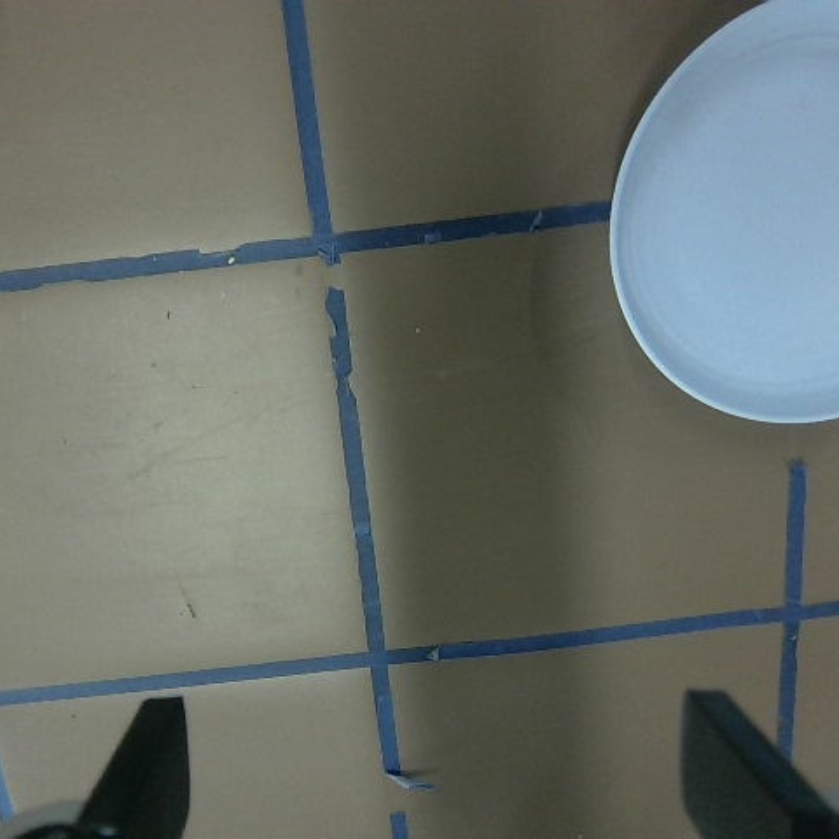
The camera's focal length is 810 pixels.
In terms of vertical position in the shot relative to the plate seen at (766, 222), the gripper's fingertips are further down.
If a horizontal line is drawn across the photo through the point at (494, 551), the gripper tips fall below it.
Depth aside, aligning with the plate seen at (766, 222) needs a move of 0.188 m to the right and 0.131 m up.
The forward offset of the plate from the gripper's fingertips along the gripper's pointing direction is 0.257 m.
